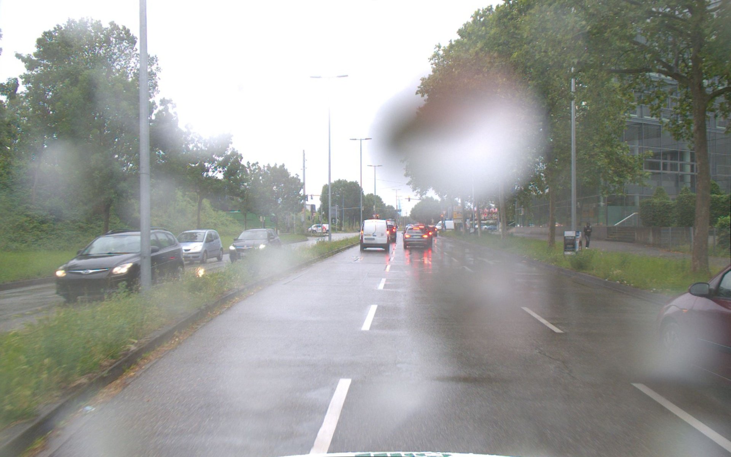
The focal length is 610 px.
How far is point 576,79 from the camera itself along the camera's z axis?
16.2 meters

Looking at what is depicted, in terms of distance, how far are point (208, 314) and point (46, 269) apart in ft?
44.6

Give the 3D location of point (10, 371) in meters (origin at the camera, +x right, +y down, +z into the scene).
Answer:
(-2.91, 1.12, 4.95)

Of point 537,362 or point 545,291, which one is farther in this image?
point 545,291

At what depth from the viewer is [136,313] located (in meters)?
7.67

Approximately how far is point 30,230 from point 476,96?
25625mm

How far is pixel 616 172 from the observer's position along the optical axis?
28.0 metres

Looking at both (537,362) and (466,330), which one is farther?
(466,330)

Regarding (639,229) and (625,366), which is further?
(639,229)

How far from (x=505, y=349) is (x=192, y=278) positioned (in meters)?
7.15

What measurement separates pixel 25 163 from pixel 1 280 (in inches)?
1242

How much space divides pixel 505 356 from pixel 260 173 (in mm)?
56685

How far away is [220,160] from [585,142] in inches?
1091

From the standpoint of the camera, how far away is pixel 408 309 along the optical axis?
11705 millimetres

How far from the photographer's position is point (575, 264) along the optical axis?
20.0 metres

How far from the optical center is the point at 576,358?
24.1 ft

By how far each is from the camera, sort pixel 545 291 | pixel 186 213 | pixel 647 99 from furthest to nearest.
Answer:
1. pixel 186 213
2. pixel 647 99
3. pixel 545 291

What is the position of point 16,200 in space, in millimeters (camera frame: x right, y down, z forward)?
(-21363, -1415, 36968)

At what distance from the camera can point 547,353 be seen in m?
7.63

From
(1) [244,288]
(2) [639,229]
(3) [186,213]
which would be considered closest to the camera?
(1) [244,288]

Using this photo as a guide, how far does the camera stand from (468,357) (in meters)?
7.49

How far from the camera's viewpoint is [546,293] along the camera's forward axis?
14372mm

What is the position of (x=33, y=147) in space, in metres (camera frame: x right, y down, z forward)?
(-20.89, -4.55, 37.98)
